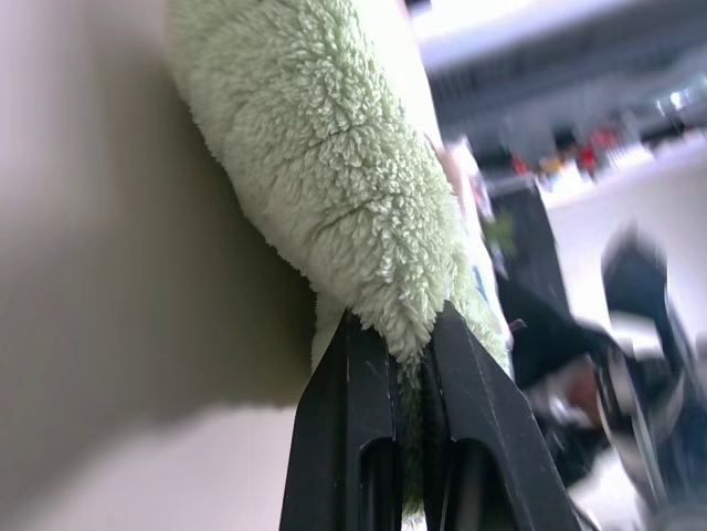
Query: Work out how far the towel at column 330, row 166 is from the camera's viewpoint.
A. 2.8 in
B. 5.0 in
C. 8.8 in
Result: A
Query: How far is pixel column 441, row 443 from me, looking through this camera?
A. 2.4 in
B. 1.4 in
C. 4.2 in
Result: A
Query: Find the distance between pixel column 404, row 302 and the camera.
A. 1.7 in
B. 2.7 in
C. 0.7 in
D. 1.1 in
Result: B
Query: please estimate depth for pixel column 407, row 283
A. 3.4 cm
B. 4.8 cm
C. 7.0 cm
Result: C
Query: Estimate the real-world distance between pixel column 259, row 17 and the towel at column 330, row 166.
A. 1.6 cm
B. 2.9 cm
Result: B
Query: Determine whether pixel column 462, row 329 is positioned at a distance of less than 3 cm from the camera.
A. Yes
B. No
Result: B
